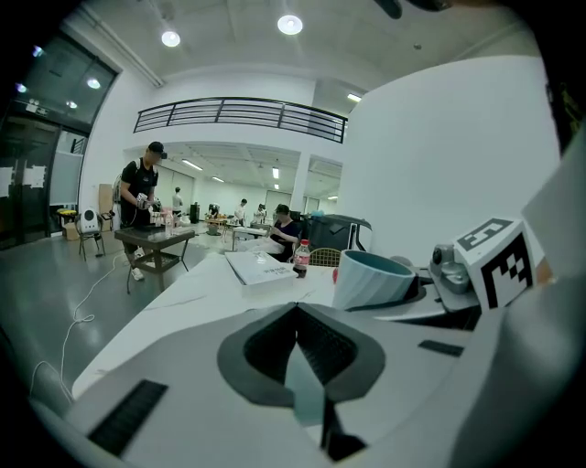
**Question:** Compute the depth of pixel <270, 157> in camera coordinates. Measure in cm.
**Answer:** 358.0

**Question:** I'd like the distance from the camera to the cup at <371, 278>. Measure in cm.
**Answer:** 9.8

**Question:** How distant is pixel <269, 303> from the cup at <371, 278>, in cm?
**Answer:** 34.0

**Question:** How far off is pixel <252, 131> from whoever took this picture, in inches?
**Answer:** 99.5

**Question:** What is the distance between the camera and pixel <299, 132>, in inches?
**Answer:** 105.6

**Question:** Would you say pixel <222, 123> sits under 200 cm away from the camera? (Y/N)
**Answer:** N

